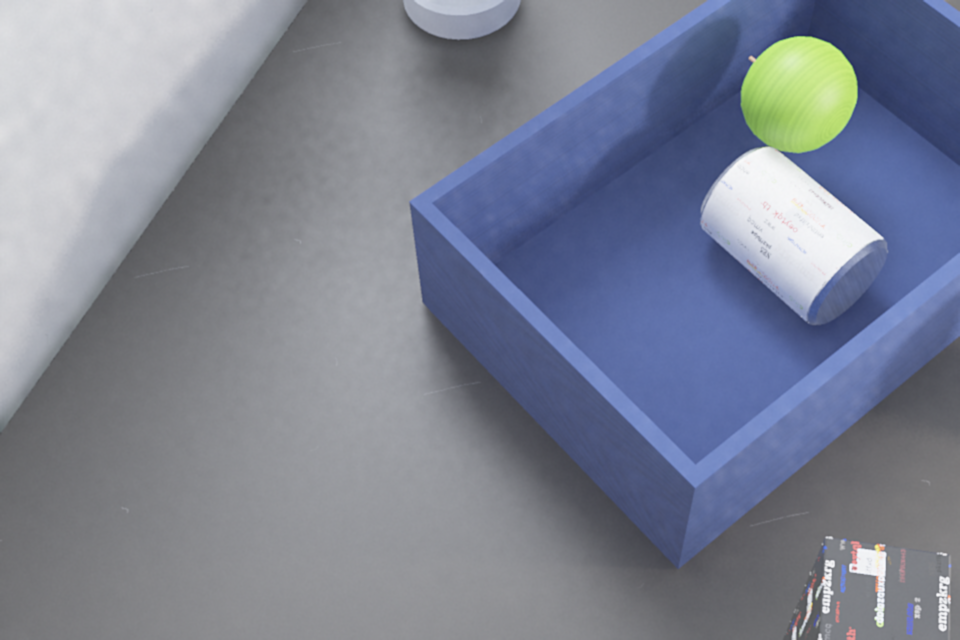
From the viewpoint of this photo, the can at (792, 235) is 96 centimeters away.
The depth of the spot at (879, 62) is 108 centimeters.
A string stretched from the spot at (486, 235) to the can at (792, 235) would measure 20 centimeters.
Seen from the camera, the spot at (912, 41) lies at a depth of 104 centimeters.
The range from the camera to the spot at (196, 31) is 106 centimeters.
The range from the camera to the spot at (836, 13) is 109 centimeters.
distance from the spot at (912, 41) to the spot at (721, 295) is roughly 23 centimeters
